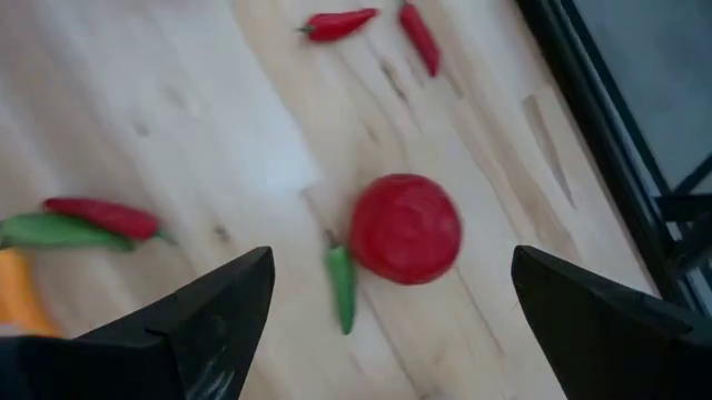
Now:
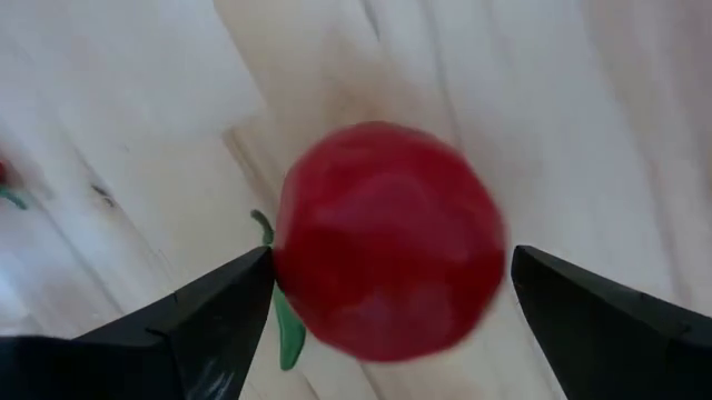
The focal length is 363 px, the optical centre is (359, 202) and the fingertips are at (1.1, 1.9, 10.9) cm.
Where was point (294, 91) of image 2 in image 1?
[337, 169]
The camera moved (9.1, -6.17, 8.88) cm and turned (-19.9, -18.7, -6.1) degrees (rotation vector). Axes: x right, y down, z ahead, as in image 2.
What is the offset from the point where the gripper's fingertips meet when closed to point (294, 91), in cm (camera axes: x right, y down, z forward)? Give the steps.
In image 1: (337, 169)
Lens distortion: small
Without the rotation = (337, 169) rotated by (19.9, 18.7, 6.1) degrees = (475, 31)
Parallax in x = 475 - 294 = 181 px
Pixels from centre = 475 - 359 = 116 px
Depth = (focal length * move right - pixels from centre * move ahead) / parallax = (363 * 9.1 - 116 * 8.88) / 181 = (3303.3 - 1030.08) / 181 = 2273.22 / 181 = 12.6 cm
Right of the camera = (x - centre x) * depth / focal length = (294 - 359) * 12.6 / 363 = -2.3 cm
Down from the camera = (y - centre y) * depth / focal length = (91 - 202) * 12.6 / 363 = -3.9 cm
From the fingertips = (right, down, depth) - fingertips = (-2.3, -3.9, 12.6) - (1.1, 1.9, 10.9) = (-3.4, -5.8, 1.7) cm
Between the fingers? no
